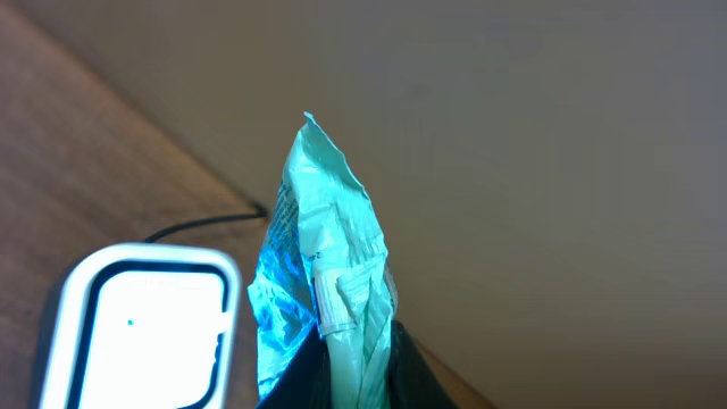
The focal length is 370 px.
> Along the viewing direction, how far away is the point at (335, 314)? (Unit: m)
Approximately 0.08 m.
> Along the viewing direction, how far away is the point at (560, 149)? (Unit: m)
Approximately 0.24 m.
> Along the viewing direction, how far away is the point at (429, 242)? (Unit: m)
Approximately 0.34 m.
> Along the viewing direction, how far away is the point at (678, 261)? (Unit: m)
Approximately 0.28 m.
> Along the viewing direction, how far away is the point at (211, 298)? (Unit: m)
Approximately 0.22 m.
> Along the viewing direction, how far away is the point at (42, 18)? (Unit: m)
Approximately 0.26 m.
